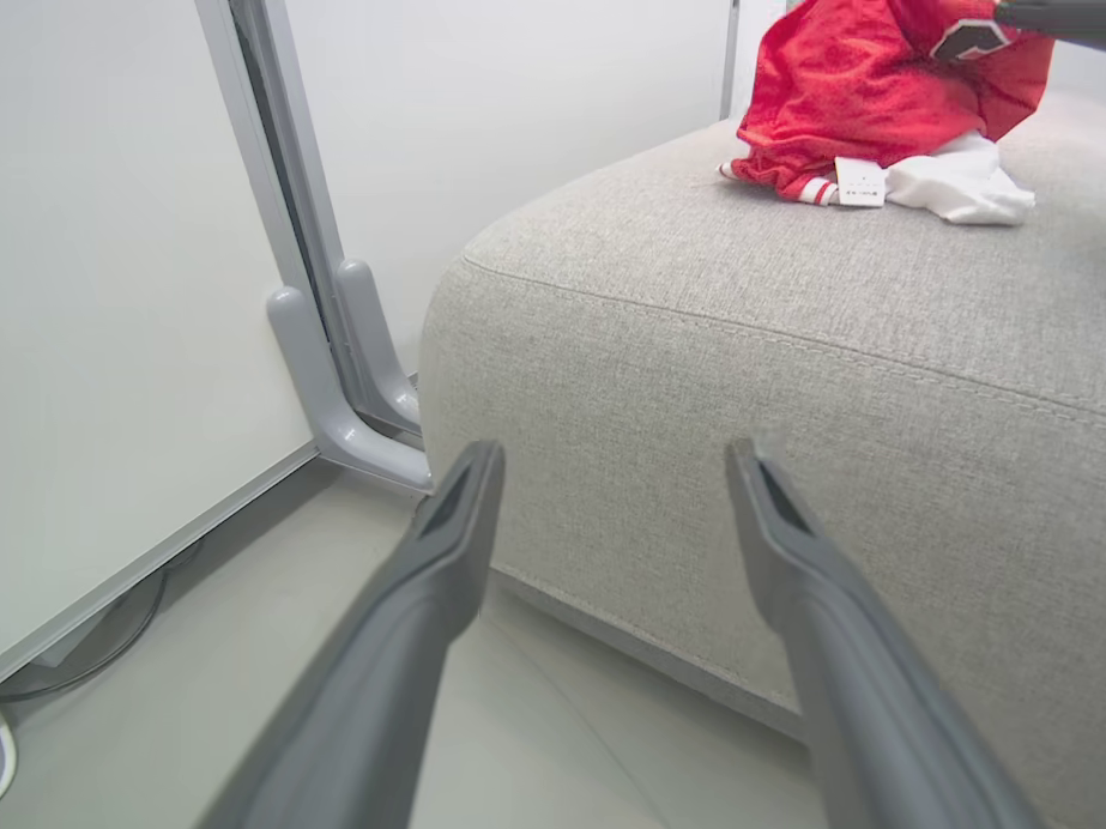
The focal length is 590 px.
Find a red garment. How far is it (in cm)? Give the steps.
Position in the image: (890, 76)
Endpoints: (753, 101), (1038, 101)
Size in pixels = 1038 - 753 = 285 px
Real size ≈ 16.6 cm
Depth = focal length * real size / size in pixels = 590 * 16.6 / 285 = 34.4 cm
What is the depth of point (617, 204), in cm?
36.6
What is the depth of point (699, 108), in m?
1.254
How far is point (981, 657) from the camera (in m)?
0.256
